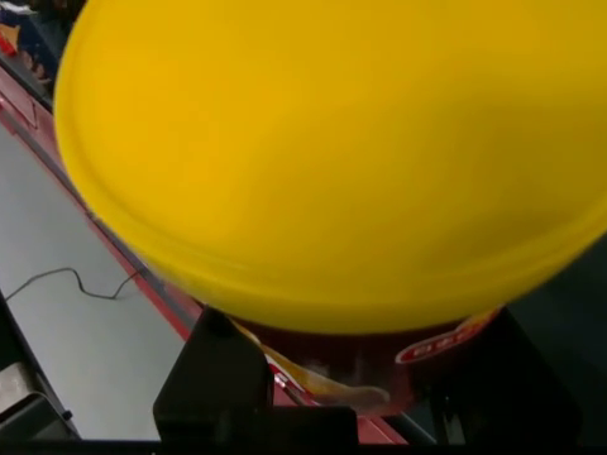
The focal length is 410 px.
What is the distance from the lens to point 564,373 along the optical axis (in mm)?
225

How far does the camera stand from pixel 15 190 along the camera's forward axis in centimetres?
178.3

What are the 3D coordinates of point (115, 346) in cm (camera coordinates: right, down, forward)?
(-58.3, 37.2, 129.2)

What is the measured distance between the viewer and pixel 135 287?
1.392 metres

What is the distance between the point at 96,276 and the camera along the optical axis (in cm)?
145.9

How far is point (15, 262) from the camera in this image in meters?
1.561

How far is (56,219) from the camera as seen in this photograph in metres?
1.650

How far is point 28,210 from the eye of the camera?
5.581 ft

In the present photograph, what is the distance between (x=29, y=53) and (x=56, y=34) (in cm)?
3.8

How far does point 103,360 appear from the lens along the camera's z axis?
1.274 m

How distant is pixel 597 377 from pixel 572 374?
0.013 metres

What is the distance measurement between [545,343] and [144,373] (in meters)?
1.211

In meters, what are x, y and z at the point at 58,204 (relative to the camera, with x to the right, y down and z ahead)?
(-0.997, -0.095, 1.697)

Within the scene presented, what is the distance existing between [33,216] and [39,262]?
9.69 inches

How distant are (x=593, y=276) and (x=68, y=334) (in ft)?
4.852

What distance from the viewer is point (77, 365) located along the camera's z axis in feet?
4.211

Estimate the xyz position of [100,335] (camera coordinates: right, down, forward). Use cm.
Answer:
(-64.8, 34.6, 132.8)
